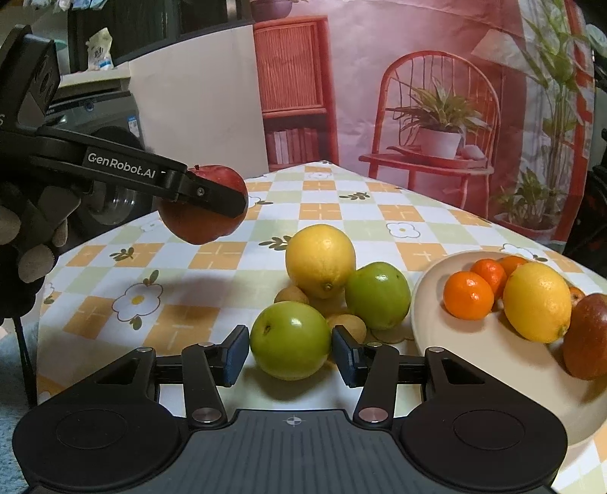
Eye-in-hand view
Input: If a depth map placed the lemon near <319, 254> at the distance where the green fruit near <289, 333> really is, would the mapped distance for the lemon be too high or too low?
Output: Too low
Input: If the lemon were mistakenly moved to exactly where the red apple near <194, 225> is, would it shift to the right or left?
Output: Left
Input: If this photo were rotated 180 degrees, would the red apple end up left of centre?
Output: No
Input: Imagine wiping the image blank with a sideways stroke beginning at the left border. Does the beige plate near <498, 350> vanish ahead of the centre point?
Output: No
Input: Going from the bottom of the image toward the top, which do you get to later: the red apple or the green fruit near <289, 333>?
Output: The red apple
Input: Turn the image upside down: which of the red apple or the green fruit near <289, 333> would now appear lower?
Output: The red apple
